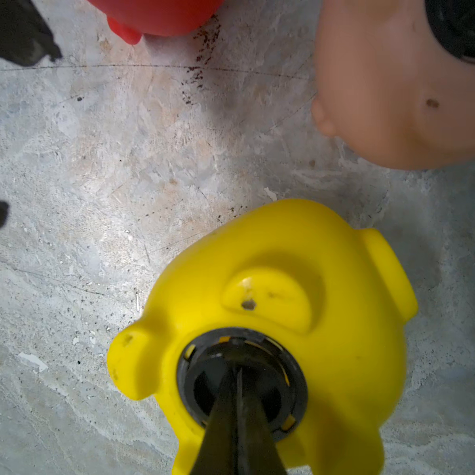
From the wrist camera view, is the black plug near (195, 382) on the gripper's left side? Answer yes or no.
yes
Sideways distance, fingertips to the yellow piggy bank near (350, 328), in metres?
0.037 m right
